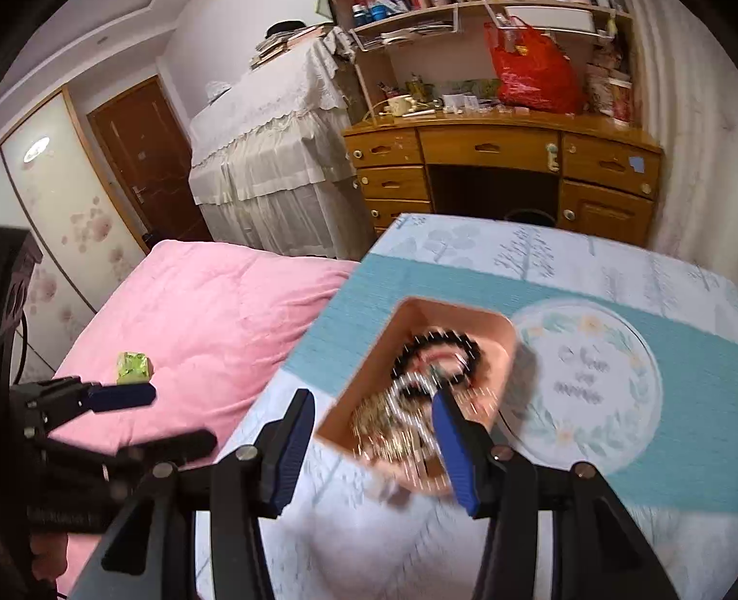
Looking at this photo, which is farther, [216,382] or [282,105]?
[282,105]

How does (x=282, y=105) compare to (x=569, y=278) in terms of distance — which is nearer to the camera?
(x=569, y=278)

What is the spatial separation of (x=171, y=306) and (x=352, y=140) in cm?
92.5

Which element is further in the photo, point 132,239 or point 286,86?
point 132,239

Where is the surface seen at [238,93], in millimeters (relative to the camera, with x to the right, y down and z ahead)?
(-763, -1226, 1306)

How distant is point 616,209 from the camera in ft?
2.157

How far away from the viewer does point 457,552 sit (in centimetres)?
15.8

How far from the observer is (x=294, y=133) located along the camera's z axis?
3.669ft

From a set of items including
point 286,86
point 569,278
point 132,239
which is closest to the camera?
point 569,278

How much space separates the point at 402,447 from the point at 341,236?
1.232m

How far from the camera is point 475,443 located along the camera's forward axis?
0.083 metres

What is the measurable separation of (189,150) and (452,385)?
3503 mm

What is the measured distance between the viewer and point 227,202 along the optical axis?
169.5cm

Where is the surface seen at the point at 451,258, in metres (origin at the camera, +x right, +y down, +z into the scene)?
(0.118, -0.061, 0.409)

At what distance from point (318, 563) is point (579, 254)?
0.481 meters

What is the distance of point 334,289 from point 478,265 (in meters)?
0.350

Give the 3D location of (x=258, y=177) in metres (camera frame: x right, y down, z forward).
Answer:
(-0.577, -0.647, 1.379)

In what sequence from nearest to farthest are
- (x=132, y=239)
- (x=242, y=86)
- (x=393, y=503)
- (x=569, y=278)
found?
(x=393, y=503), (x=569, y=278), (x=242, y=86), (x=132, y=239)

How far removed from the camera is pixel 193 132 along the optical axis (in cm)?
173.9

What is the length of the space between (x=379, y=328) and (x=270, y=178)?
4.192ft

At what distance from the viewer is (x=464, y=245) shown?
0.421 meters

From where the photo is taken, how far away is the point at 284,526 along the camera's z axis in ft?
0.679

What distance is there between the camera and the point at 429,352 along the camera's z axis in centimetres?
30.3
